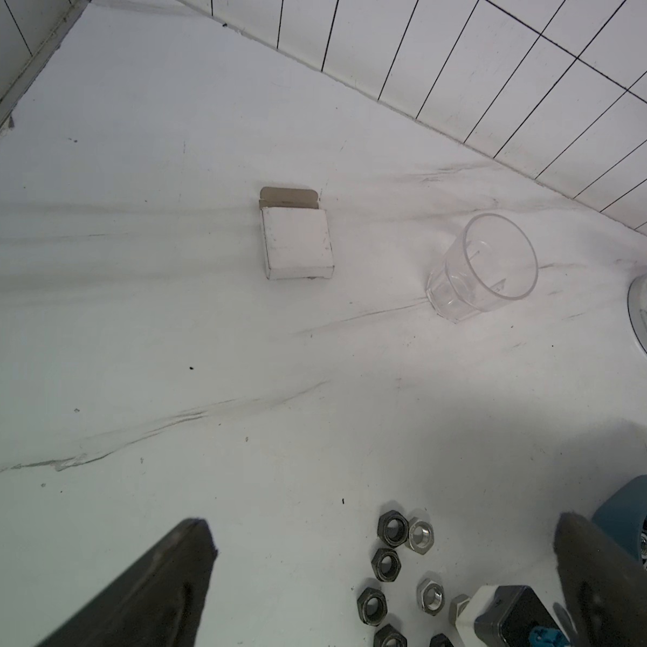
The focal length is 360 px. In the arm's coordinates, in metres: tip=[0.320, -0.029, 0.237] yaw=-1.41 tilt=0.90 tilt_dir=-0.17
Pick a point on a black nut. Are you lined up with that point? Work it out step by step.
Black nut: pixel (392, 527)
Spot straight below the gripper: (261, 491)
Error right in the image ≈ 0.114 m
Error up in the image ≈ -0.029 m
Image right, in the arm's axes = (cos(yaw), sin(yaw)) = (cos(-1.41), sin(-1.41)) = (0.160, -0.987)
Image up, in the arm's axes = (-sin(yaw), cos(yaw)) = (0.987, 0.160)
Move = error right * image right + error up * image up = 0.114 * (0.160, -0.987) + (-0.029) * (0.987, 0.160) = (-0.010, -0.117) m
New position = tip + move = (0.320, -0.029) + (-0.010, -0.117) = (0.310, -0.146) m
Distance to move = sqrt((-0.010)^2 + (-0.117)^2) = 0.117 m
Lined up (within 0.02 m)? 0.117 >= 0.02, so no
